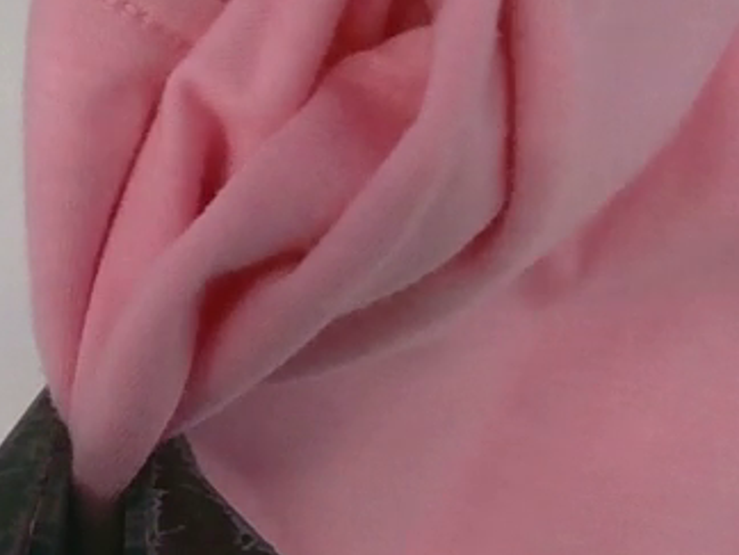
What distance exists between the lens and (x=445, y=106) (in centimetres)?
12.0

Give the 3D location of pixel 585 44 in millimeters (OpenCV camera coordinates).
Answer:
(27, -31, 135)

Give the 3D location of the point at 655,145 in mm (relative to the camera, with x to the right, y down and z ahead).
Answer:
(43, -21, 165)

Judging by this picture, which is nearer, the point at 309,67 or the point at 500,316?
the point at 309,67

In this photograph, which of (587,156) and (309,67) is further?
(587,156)

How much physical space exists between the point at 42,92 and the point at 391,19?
0.147 ft

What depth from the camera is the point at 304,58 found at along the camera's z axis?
0.374 ft

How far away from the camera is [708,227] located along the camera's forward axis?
18.7cm

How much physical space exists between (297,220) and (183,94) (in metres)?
0.020

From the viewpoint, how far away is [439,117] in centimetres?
11.9

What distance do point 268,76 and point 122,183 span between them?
0.022 m

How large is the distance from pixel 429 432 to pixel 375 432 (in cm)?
1.2

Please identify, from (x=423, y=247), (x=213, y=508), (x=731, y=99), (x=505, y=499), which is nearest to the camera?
(x=213, y=508)

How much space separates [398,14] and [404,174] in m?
0.023

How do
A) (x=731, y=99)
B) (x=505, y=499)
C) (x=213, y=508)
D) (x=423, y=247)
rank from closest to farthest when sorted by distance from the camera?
(x=213, y=508) → (x=423, y=247) → (x=731, y=99) → (x=505, y=499)

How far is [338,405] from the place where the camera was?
0.561ft

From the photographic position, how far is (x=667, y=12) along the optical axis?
0.504 feet

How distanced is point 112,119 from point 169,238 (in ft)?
0.052

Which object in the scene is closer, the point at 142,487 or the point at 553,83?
the point at 142,487

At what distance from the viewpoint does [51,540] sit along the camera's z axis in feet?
0.278

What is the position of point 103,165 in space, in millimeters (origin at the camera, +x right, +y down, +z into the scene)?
(-31, -13, 112)

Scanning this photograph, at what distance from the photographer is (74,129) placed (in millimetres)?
110

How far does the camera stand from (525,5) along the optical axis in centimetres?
12.7
